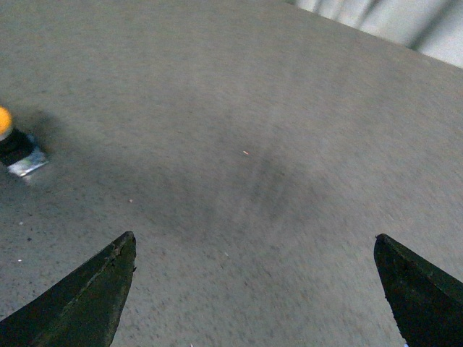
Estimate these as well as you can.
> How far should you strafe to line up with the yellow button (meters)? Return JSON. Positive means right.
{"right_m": -0.209}
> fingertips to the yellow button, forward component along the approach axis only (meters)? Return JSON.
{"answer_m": 0.169}
